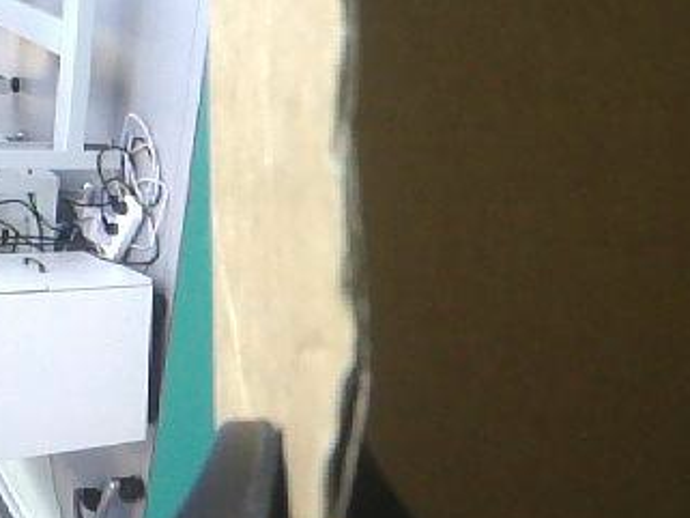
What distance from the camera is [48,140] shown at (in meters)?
3.33

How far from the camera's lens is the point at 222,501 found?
0.315ft

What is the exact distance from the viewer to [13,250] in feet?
9.69

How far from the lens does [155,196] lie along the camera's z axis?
2.81m

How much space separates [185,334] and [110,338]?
2197mm

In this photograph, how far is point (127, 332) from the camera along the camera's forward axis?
2756mm

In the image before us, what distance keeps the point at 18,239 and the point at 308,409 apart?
3.11 m

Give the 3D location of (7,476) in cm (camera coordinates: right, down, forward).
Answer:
(-122.6, 78.9, 385.0)

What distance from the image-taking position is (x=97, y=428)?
275.4 centimetres

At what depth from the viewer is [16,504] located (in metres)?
3.79

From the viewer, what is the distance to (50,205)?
10.396 feet

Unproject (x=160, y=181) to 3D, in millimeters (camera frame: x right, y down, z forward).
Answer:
(-489, -205, 2783)

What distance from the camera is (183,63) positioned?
262.6 centimetres

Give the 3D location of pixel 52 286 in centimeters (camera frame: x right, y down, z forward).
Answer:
(-72.5, 7.0, 260.8)

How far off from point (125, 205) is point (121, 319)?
1.204ft
